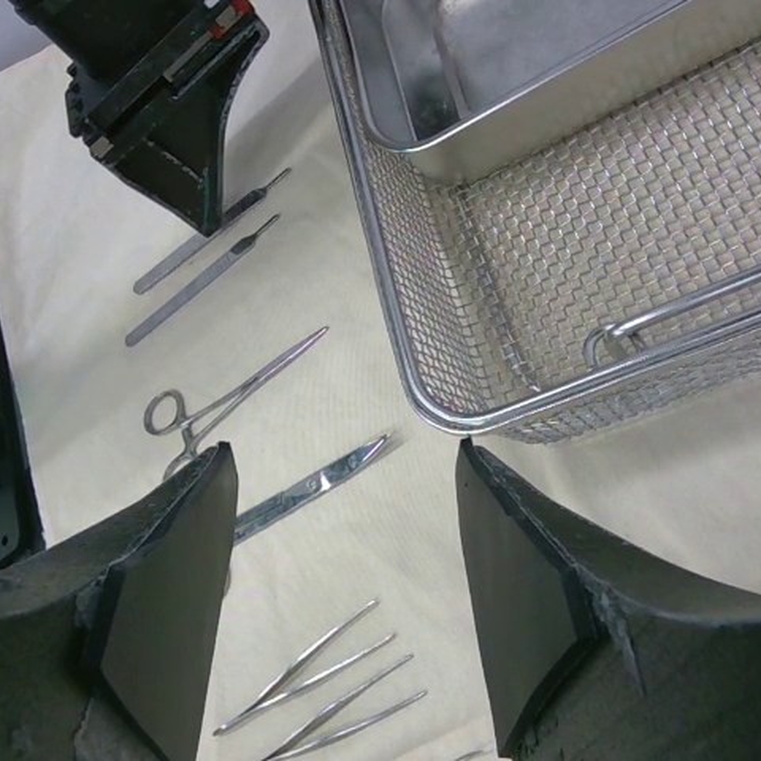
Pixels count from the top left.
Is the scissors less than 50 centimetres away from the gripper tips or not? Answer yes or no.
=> Yes.
